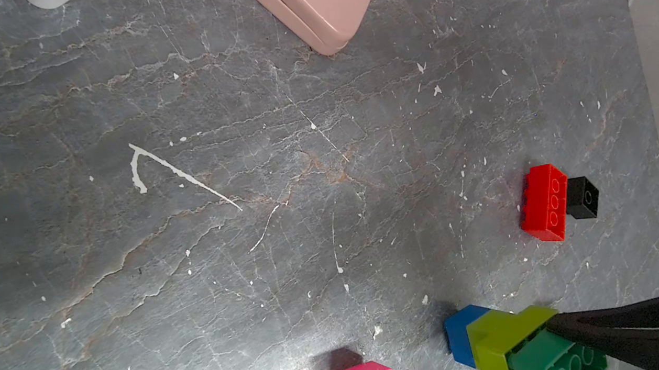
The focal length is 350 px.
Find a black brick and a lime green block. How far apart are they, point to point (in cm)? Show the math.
Black brick: pixel (583, 197), depth ≈ 36.0 cm
Lime green block: pixel (497, 355), depth ≈ 21.6 cm
Gap in the image plane ≈ 19.8 cm
Depth gap = 36.0 - 21.6 = 14.4 cm
Straight-line distance = sqrt(gap in the image plane^2 + depth gap^2) = sqrt(19.8^2 + 14.4^2) = 24.5 cm
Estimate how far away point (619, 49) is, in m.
0.510
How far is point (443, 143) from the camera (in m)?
0.301
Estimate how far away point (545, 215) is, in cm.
32.8
